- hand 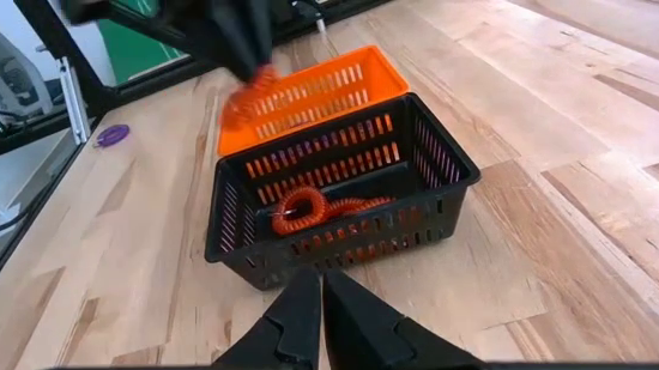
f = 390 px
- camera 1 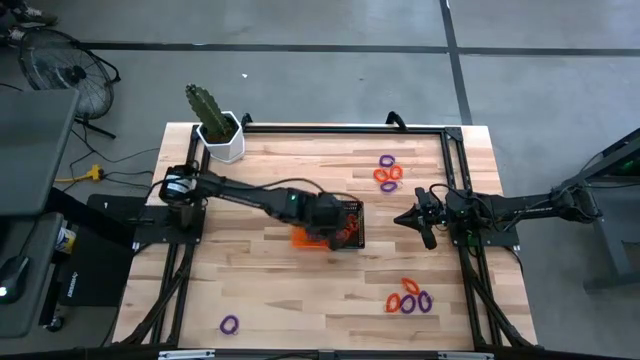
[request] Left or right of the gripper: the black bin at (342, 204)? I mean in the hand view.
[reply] right
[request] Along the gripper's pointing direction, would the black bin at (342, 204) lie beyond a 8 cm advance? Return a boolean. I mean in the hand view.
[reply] True
